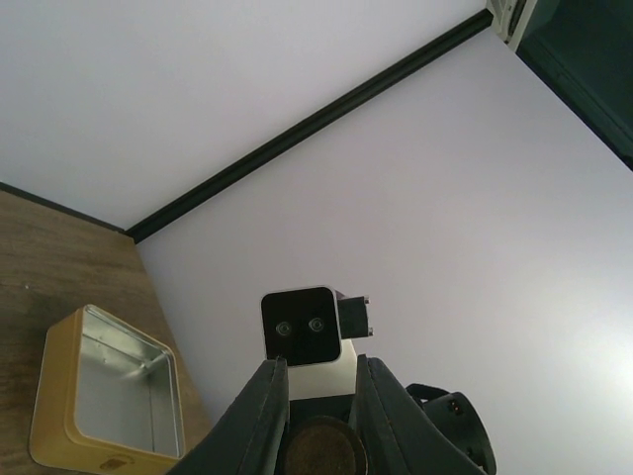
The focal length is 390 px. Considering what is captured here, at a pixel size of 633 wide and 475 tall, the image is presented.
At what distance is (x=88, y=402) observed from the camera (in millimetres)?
497

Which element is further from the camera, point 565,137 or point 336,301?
point 565,137

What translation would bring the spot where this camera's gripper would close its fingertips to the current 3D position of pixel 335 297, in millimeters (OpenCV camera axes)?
(8, -3, 123)

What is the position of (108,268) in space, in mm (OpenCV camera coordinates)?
(-387, 51, 702)

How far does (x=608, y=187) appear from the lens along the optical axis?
0.743 metres

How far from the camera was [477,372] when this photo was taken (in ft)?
2.337

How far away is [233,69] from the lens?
2.140 feet

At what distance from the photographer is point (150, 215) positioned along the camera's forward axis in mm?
884

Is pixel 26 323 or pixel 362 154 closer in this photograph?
pixel 26 323

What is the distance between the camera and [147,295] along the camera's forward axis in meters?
0.777

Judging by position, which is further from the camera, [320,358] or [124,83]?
[124,83]

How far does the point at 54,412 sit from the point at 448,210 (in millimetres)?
711

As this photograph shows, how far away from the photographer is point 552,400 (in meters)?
0.680

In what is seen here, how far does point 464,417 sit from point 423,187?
2.010 feet

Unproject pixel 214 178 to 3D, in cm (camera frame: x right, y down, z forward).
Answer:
(-24.2, -14.1, 88.0)

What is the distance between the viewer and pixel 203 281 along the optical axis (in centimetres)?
85.3

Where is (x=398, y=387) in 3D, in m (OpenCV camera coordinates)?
(0.015, 0.029, 0.075)

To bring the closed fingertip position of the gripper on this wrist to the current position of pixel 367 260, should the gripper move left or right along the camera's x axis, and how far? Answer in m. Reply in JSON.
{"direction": "right", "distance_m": 0.096}

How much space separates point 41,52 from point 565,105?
918mm

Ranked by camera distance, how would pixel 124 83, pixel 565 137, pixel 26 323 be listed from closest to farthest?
pixel 26 323, pixel 124 83, pixel 565 137

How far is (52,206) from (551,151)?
3.159 feet

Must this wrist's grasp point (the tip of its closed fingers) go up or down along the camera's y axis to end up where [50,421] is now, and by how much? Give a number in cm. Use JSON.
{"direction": "down", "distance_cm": 15.7}

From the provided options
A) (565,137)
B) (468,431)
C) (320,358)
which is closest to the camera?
(320,358)

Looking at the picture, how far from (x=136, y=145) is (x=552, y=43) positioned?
2596 millimetres

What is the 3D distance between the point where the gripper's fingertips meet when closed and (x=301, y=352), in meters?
0.120

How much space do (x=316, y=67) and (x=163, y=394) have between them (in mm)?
638

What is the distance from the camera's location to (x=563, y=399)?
0.677m
